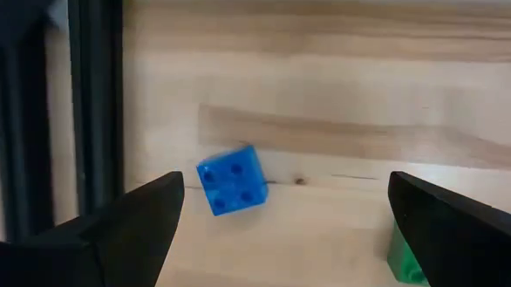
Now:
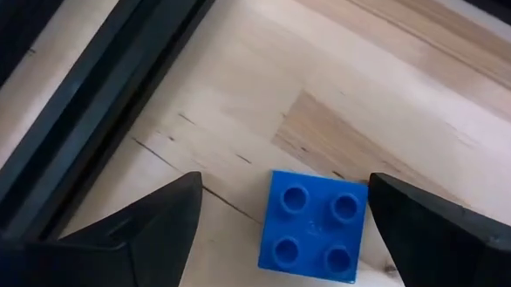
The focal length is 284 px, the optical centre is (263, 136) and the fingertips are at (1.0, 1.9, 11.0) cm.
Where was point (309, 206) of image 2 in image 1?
[218, 177]
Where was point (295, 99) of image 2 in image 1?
[198, 112]
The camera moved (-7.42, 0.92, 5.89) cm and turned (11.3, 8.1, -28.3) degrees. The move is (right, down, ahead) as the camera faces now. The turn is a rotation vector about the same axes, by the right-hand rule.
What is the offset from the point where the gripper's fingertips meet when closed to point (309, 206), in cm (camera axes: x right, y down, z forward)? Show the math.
In image 1: (218, 177)
Lens distortion: small
Corrected for the turn = (218, 177) rotated by (-11.3, -8.1, 28.3) degrees = (145, 198)
Parallax in x = 145 - 309 = -164 px
Pixels from centre = 145 - 263 = -118 px
Depth = (focal length × move right - pixels from centre × move ahead) / parallax = (284 × (-7.42) - (-118) × 5.89) / (-164) = (-2107.28 - (-695.02)) / (-164) = -1412.26 / (-164) = 8.6 cm
Right of the camera = (x - centre x) × depth / focal length = (309 - 263) × 8.6 / 284 = 1.4 cm
Down from the camera = (y - centre y) × depth / focal length = (206 - 136) × 8.6 / 284 = 2.1 cm
Offset = (right, down, depth) - fingertips = (1.4, 2.1, 8.6) - (1.0, 1.9, 11.0) = (0.4, 0.2, -2.4) cm
Between the fingers? yes
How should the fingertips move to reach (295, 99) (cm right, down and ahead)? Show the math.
In image 1: (198, 112)
Lens distortion: small
Corrected for the turn = (198, 112) rotated by (-11.3, -8.1, 28.3) degrees = (163, 127)
Parallax in x = 163 - 295 = -132 px
Pixels from centre = 163 - 263 = -100 px
Depth = (focal length × move right - pixels from centre × move ahead) / parallax = (284 × (-7.42) - (-100) × 5.89) / (-132) = (-2107.28 - (-589)) / (-132) = -1518.28 / (-132) = 11.5 cm
Right of the camera = (x - centre x) × depth / focal length = (295 - 263) × 11.5 / 284 = 1.3 cm
Down from the camera = (y - centre y) × depth / focal length = (99 - 136) × 11.5 / 284 = -1.5 cm
Offset = (right, down, depth) - fingertips = (1.3, -1.5, 11.5) - (1.0, 1.9, 11.0) = (0.3, -3.4, 0.5) cm
Between the fingers? no
